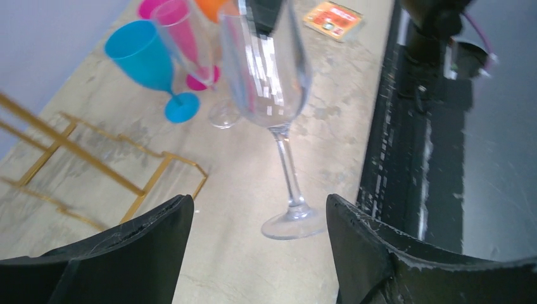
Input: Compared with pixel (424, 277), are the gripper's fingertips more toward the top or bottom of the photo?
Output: Top
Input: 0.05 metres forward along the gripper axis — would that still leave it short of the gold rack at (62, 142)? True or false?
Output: True
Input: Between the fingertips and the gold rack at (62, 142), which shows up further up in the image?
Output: The gold rack at (62, 142)
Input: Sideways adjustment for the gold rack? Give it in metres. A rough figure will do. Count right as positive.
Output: -0.21
